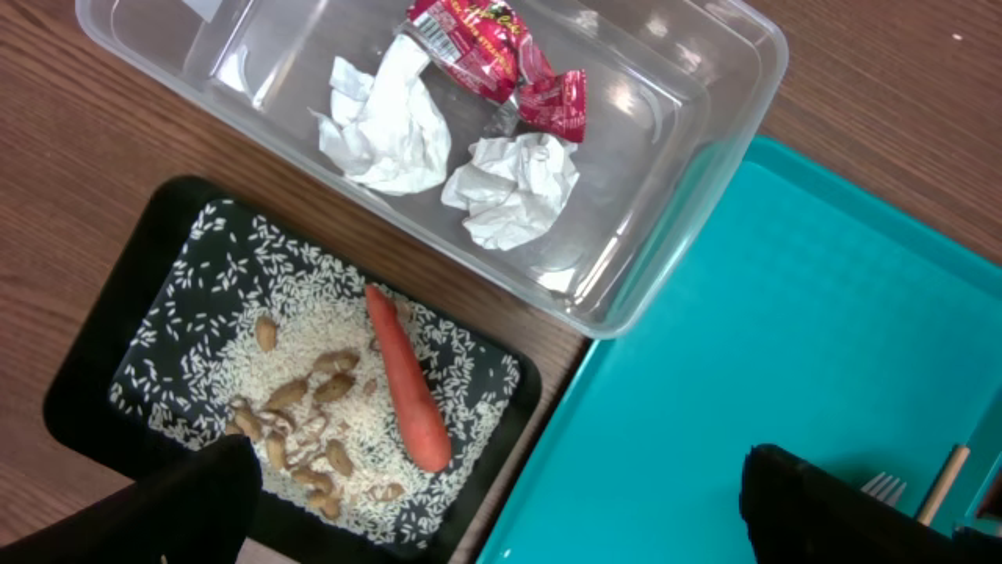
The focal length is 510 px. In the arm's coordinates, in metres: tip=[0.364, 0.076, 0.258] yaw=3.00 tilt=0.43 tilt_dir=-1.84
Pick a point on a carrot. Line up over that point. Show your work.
Carrot: pixel (418, 417)
Where the gripper would land: (479, 321)
Offset right in the image ≈ -0.039 m
Offset up in the image ≈ -0.060 m
Image right, in the arm's axes = (cos(yaw), sin(yaw)) = (cos(3.00), sin(3.00)) = (-0.990, 0.141)
Image up, in the arm's axes = (-sin(yaw), cos(yaw)) = (-0.141, -0.990)
Move = offset right × image right + offset up × image up = -0.039 × (-0.990, 0.141) + (-0.060) × (-0.141, -0.990) = (0.047, 0.054) m
Goal = tip + move = (0.364, 0.076) + (0.047, 0.054) = (0.411, 0.130) m
Length of the move = √(0.047² + 0.054²) = 0.072 m
Lined up before moving (within 0.02 m)? 0.072 ≥ 0.02, so no
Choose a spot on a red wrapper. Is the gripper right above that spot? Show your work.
Red wrapper: pixel (472, 32)
Where the gripper would land: (479, 321)
Offset right in the image ≈ -0.007 m
Offset up in the image ≈ 0.185 m
Image right, in the arm's axes = (cos(yaw), sin(yaw)) = (cos(3.00), sin(3.00)) = (-0.990, 0.141)
Image up, in the arm's axes = (-sin(yaw), cos(yaw)) = (-0.141, -0.990)
Move = offset right × image right + offset up × image up = -0.007 × (-0.990, 0.141) + 0.185 × (-0.141, -0.990) = (-0.019, -0.184) m
Goal = tip + move = (0.364, 0.076) + (-0.019, -0.184) = (0.345, -0.108) m
Length of the move = √((-0.019)² + (-0.184)²) = 0.185 m
Lined up (within 0.02 m)? 0.185 ≥ 0.02, so no
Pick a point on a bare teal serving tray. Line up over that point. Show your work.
Bare teal serving tray: pixel (811, 342)
Where the gripper would land: (479, 321)
Offset right in the image ≈ 0.241 m
Offset up in the image ≈ -0.013 m
Image right, in the arm's axes = (cos(yaw), sin(yaw)) = (cos(3.00), sin(3.00)) = (-0.990, 0.141)
Image up, in the arm's axes = (-sin(yaw), cos(yaw)) = (-0.141, -0.990)
Move = offset right × image right + offset up × image up = 0.241 × (-0.990, 0.141) + (-0.013) × (-0.141, -0.990) = (-0.237, 0.047) m
Goal = tip + move = (0.364, 0.076) + (-0.237, 0.047) = (0.127, 0.123) m
Length of the move = √((-0.237)² + 0.047²) = 0.242 m
Lined up before moving (within 0.02 m)? 0.242 ≥ 0.02, so no
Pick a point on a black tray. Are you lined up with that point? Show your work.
Black tray: pixel (105, 436)
Where the gripper would land: (479, 321)
Offset right in the image ≈ -0.254 m
Offset up in the image ≈ -0.081 m
Image right, in the arm's axes = (cos(yaw), sin(yaw)) = (cos(3.00), sin(3.00)) = (-0.990, 0.141)
Image up, in the arm's axes = (-sin(yaw), cos(yaw)) = (-0.141, -0.990)
Move = offset right × image right + offset up × image up = -0.254 × (-0.990, 0.141) + (-0.081) × (-0.141, -0.990) = (0.263, 0.044) m
Goal = tip + move = (0.364, 0.076) + (0.263, 0.044) = (0.627, 0.120) m
Length of the move = √(0.263² + 0.044²) = 0.267 m
Lined up (within 0.02 m)? 0.267 ≥ 0.02, so no
